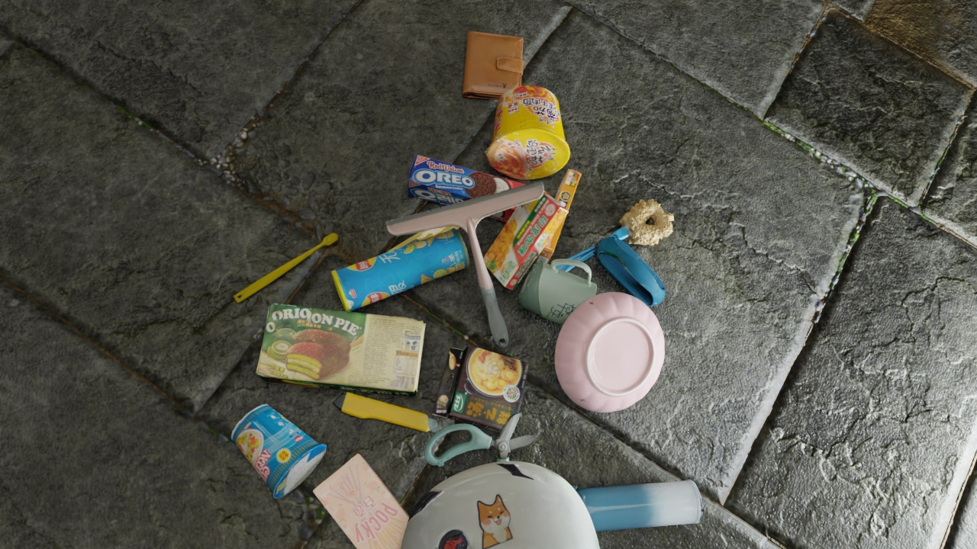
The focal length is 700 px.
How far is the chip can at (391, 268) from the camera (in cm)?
111.7
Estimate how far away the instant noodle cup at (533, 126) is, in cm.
119.4
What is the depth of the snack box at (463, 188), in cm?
118.4
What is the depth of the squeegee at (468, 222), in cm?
108.3
